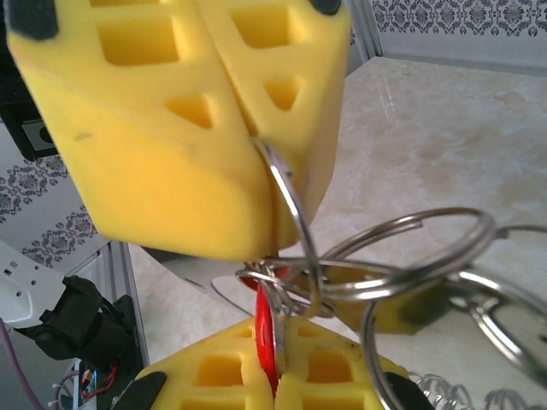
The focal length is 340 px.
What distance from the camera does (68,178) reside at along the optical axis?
2.172ft

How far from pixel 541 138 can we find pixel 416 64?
332mm

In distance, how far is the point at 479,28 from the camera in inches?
22.64

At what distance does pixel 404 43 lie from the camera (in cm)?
73.8

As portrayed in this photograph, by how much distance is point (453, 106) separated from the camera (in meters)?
0.541

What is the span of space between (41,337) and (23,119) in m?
0.395

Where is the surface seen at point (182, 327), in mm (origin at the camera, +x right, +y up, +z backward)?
(-130, -170, -479)

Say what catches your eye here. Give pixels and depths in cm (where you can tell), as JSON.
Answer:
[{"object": "tiny key", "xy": [263, 312]}, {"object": "red-headed key", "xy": [265, 329], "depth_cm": 7.1}, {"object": "keyring", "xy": [402, 248]}]

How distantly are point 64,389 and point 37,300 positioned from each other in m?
0.214

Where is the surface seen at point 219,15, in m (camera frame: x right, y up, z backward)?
(-0.008, 0.029, -0.050)

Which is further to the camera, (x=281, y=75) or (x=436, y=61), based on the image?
(x=436, y=61)

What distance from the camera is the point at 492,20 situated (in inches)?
21.53

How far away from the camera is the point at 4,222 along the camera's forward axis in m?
0.646

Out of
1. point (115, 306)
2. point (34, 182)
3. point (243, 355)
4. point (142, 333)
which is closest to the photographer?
point (243, 355)

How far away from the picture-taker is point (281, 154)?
0.041 m

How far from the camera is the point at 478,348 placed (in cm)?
29.7

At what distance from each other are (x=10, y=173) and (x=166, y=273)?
0.351m

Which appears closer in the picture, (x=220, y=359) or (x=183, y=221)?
(x=183, y=221)
